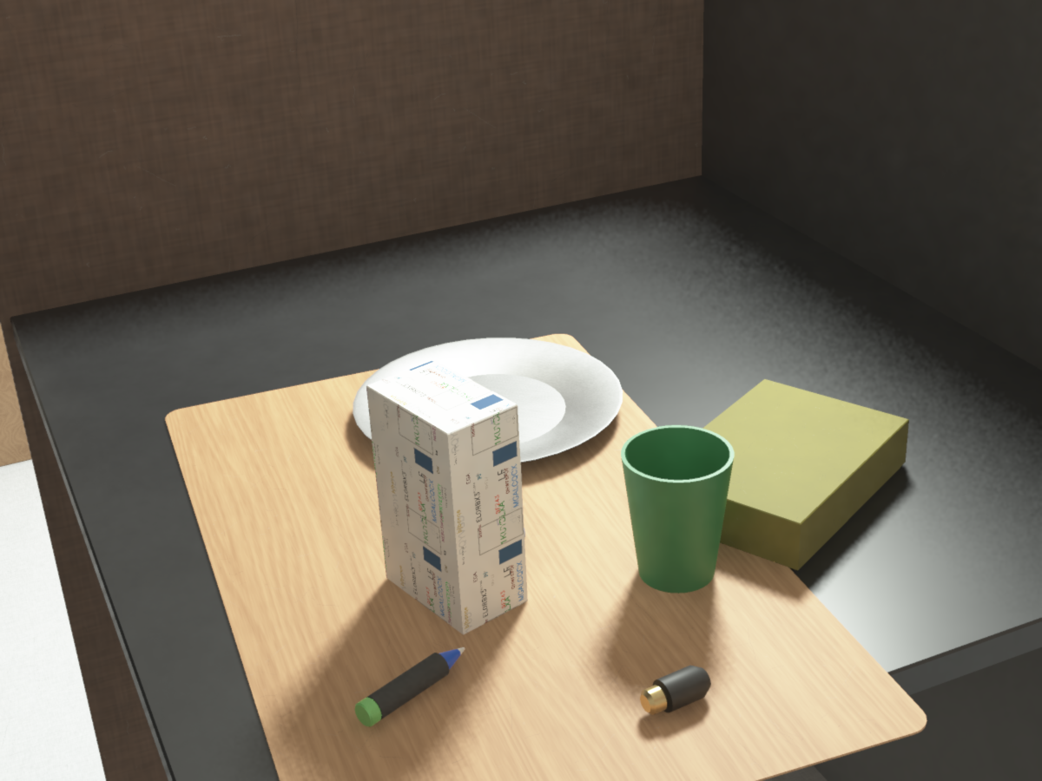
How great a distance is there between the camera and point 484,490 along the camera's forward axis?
1044 mm

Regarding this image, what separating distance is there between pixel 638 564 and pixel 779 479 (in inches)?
5.38

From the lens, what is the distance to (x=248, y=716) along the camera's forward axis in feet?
3.333

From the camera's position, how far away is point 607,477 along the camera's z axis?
1268mm

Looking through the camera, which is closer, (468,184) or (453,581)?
(453,581)

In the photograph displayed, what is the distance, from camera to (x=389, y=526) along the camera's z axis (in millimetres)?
1117

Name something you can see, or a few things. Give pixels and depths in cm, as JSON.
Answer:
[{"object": "plug", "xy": [675, 690], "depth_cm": 98.6}, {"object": "cup", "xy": [676, 507], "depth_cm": 106.9}]

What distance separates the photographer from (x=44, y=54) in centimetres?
152.6

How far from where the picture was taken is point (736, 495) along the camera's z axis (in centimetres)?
115.3

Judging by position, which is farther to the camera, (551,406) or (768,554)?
(551,406)

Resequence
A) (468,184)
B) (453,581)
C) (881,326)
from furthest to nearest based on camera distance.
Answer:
(468,184) > (881,326) > (453,581)

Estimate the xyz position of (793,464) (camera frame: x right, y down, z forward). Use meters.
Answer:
(0.218, 0.060, 1.190)

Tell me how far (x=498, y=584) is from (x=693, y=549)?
0.477 feet

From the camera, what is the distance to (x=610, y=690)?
102.1 centimetres

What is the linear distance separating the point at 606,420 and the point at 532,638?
11.72 inches

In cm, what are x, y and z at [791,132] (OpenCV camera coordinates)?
(31.1, -29.7, 170.8)

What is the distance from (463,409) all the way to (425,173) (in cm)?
77.9

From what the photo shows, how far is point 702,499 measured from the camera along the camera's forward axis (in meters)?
1.069
